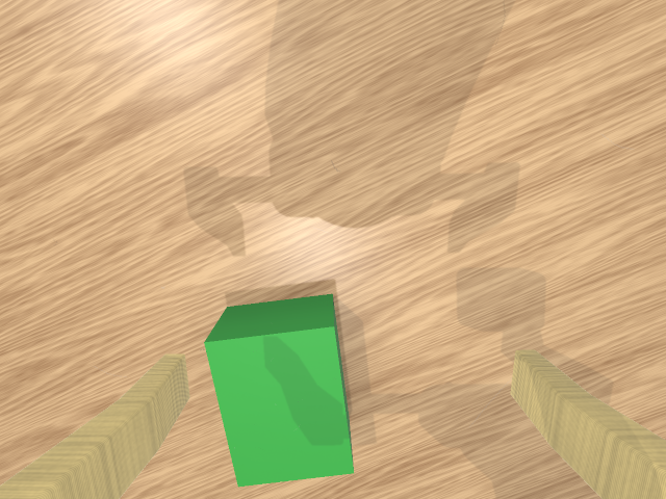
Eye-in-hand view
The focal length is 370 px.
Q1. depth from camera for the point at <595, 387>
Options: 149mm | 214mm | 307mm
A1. 214mm

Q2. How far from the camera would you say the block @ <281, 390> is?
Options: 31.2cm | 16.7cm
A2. 16.7cm

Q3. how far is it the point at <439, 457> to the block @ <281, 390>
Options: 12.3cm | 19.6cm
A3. 12.3cm

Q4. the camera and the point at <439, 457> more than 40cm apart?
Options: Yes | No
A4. No

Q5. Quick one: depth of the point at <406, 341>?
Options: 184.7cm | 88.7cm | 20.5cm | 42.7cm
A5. 20.5cm

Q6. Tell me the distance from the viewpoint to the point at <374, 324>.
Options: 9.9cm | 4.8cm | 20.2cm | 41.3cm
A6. 20.2cm

